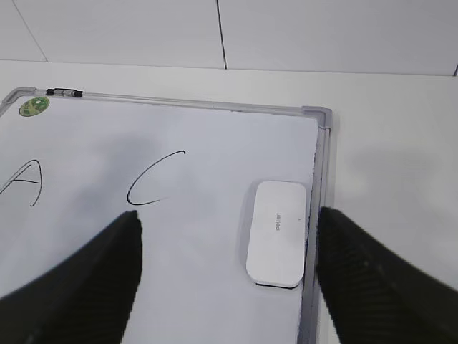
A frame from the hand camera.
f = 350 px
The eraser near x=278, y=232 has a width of 6.5 cm.
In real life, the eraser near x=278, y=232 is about 13.4 cm long.
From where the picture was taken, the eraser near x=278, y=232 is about 41.4 cm away.
